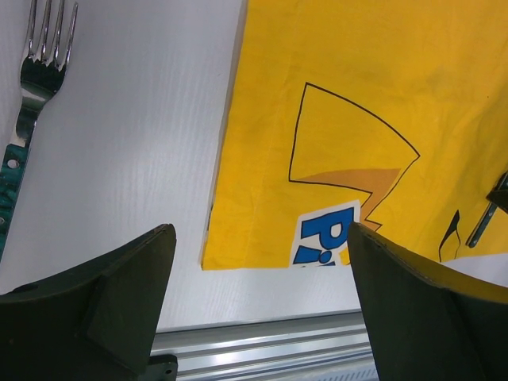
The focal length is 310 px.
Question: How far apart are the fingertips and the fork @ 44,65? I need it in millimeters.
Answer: Roughly 176mm

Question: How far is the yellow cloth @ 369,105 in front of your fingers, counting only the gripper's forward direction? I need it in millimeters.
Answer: Roughly 168mm

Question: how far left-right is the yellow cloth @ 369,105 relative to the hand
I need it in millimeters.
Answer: Right 102mm

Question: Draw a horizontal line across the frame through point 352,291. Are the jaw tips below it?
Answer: No

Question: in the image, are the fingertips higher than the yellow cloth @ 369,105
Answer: No

